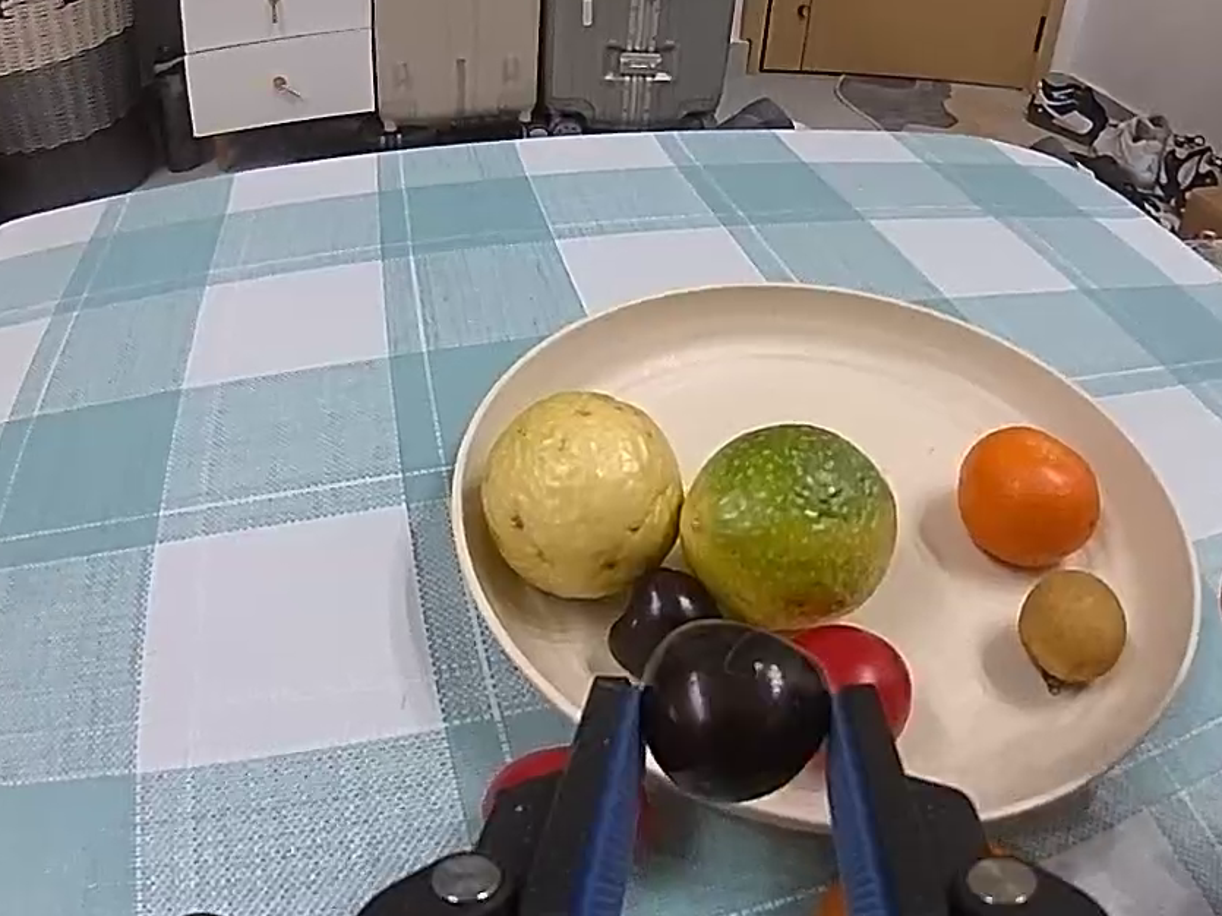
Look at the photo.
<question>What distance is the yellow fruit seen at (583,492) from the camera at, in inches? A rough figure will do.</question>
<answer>I'd say 7in.</answer>
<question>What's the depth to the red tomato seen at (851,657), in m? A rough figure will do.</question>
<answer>0.18m from the camera.</answer>
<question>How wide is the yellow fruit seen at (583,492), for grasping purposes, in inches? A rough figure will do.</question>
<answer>Roughly 2in.</answer>
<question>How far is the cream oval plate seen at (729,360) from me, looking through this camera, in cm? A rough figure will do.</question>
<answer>Looks like 29cm.</answer>
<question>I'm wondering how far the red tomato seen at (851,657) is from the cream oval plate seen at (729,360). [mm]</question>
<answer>Close to 138mm.</answer>
